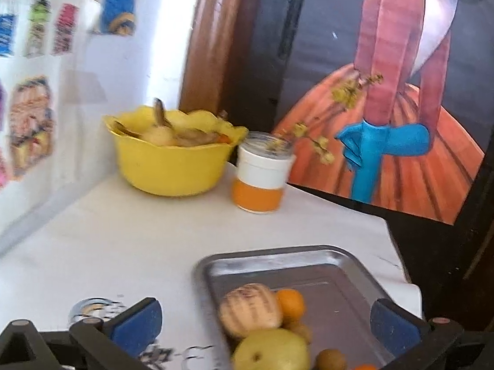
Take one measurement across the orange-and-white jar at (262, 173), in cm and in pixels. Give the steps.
True size: about 7.6 cm
Opposite edges: (237, 165), (286, 181)
Size in the image = sqrt((286 - 237)^2 + (181 - 165)^2) = 52 px
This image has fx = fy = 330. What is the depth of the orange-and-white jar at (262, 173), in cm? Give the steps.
Depth = focal length * true size / size in the image = 330 * 7.6 / 52 = 48.2 cm
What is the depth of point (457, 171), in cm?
79.8
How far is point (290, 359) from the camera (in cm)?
21.2
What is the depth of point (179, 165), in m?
0.42
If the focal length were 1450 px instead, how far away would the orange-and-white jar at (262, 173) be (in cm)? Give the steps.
Depth = focal length * true size / size in the image = 1450 * 7.6 / 52 = 211.9 cm
